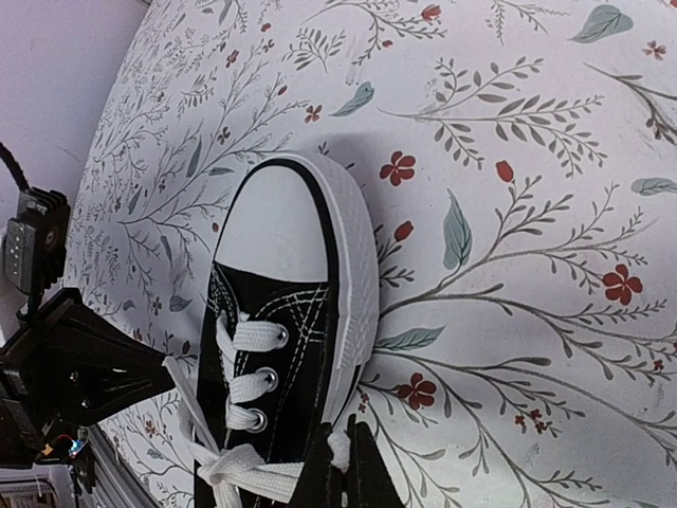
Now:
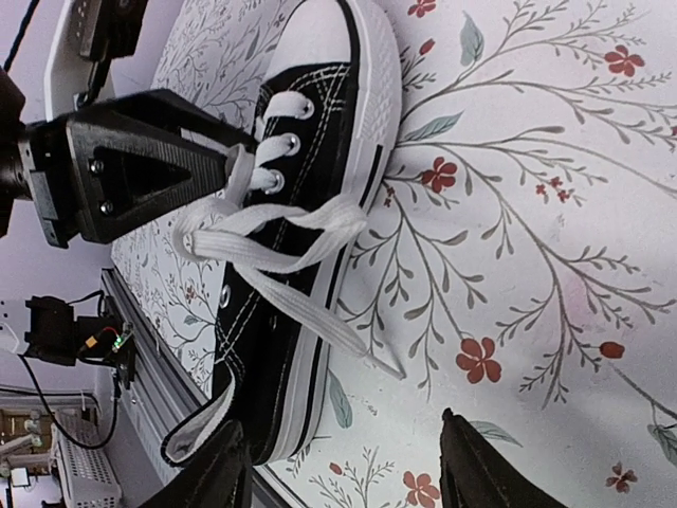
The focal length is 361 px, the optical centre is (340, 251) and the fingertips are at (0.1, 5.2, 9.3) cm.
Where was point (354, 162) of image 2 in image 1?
[334, 390]
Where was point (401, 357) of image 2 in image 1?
out of view
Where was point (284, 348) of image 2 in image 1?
out of view
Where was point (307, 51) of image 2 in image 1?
[275, 259]
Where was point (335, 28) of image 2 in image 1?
[308, 234]
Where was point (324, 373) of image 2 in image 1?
out of view
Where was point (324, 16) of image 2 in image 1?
[293, 210]
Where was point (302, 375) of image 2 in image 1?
out of view
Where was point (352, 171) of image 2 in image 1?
[332, 397]
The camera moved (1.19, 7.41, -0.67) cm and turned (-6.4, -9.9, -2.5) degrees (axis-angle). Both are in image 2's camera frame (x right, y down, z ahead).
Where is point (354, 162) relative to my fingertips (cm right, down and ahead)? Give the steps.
Match in image 1: (334, 390)
Lens distortion: small
Corrected for the turn = (334, 390) rotated by (6.4, 9.9, 2.5) degrees = (391, 348)
Shift in y = 348 - 162 = 186 px
Pixels from centre = 348 - 251 = 97 px
Depth = (focal length · move down - pixels from centre · move ahead) / shift = (361 · 7.41 - 97 · (-0.67)) / 186 = (2675.01 - (-64.99)) / 186 = 2740 / 186 = 14.7 cm
Right of the camera = (x - centre x) · depth / focal length = (354 - 340) · 14.7 / 361 = 0.6 cm
Down from the camera = (y - centre y) · depth / focal length = (162 - 251) · 14.7 / 361 = -3.6 cm
From the fingertips = (right, down, depth) - fingertips = (0.6, -3.6, 14.7) - (0.1, 5.2, 9.3) = (0.5, -8.8, 5.4) cm
Between the fingers? no
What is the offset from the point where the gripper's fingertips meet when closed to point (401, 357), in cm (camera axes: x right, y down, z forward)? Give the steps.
Match in image 1: out of view, so can't triangulate
Estimated depth ≈ 14.3 cm
Right of the camera = (x - centre x) · depth / focal length = (401 - 340) · 14.3 / 361 = 2.4 cm
Down from the camera = (y - centre y) · depth / focal length = (357 - 251) · 14.3 / 361 = 4.2 cm
From the fingertips = (right, down, depth) - fingertips = (2.4, 4.2, 14.3) - (0.1, 5.2, 9.3) = (2.3, -1.0, 5.0) cm
Between the fingers? no
